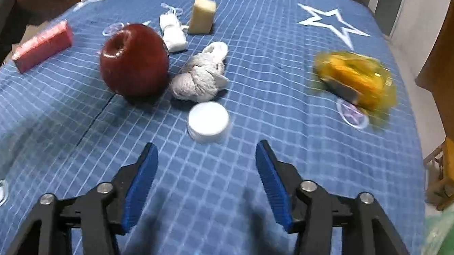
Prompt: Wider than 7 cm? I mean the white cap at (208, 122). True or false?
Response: False

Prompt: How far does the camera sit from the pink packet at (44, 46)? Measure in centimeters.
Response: It's about 27.0 cm away.

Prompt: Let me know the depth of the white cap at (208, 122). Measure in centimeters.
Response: 17.0 cm or so.

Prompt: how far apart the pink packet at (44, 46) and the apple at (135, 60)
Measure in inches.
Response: It's about 9.6 in.

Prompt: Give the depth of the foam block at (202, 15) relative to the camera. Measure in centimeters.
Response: The camera is 26.9 cm from the foam block at (202, 15).

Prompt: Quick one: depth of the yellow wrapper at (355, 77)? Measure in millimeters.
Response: Somewhere near 175 mm.

